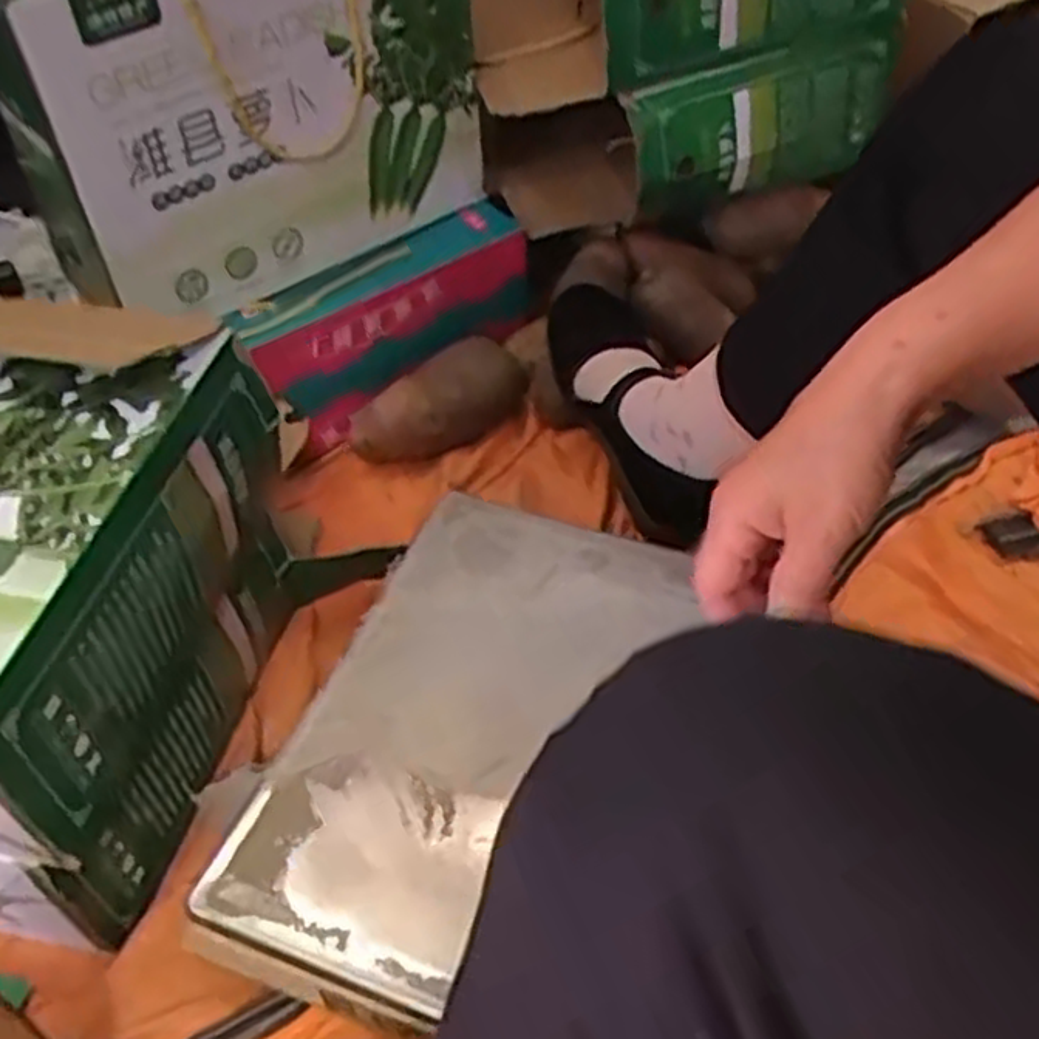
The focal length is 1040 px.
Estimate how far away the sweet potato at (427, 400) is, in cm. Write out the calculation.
Endpoints: (361, 456), (517, 359)
Actual span ≈ 16.1 cm
Span in the image = √((517 - 361)² + (456 - 359)²) = 184 px
Depth = focal length · actual span / span in the image = 1040 · 16.1 / 184 = 91.0 cm
